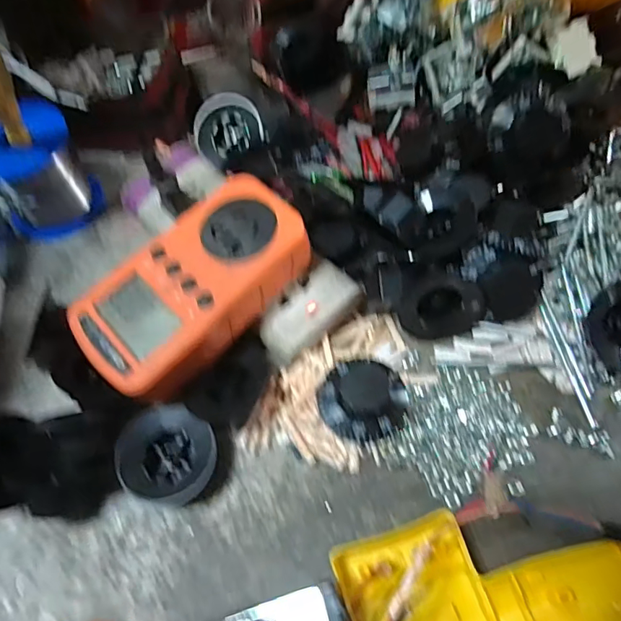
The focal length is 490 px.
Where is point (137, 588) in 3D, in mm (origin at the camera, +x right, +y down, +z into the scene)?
(-85, 136, 240)

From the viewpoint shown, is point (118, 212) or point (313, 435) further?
point (118, 212)

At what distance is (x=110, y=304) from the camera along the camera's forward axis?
10.12 inches

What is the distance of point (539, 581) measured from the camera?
0.215 m

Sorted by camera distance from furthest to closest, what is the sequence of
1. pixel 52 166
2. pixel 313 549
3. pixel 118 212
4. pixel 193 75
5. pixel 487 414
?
pixel 193 75
pixel 118 212
pixel 52 166
pixel 487 414
pixel 313 549

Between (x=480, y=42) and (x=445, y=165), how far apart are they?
0.351 ft

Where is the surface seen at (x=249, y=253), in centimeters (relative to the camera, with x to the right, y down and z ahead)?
(-3.2, -3.0, 25.9)

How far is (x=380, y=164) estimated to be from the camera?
0.357 meters

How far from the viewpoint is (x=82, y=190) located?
0.355 metres

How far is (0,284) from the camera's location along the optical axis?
0.318m

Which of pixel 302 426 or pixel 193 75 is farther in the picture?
pixel 193 75

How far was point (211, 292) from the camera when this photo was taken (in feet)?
0.821

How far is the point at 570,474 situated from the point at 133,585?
230 millimetres

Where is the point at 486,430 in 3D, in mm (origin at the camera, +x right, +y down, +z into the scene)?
(95, 65, 265)

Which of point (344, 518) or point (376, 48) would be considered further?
point (376, 48)

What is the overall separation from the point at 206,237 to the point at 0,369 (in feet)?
0.543

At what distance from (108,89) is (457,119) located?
274 millimetres

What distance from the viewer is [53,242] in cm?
34.7

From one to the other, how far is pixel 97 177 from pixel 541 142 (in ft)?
1.014

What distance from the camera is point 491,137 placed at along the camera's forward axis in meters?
0.308

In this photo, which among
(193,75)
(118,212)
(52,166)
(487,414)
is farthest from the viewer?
(193,75)

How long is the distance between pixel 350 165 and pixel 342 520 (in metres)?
0.244

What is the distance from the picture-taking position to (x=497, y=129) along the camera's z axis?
0.305m
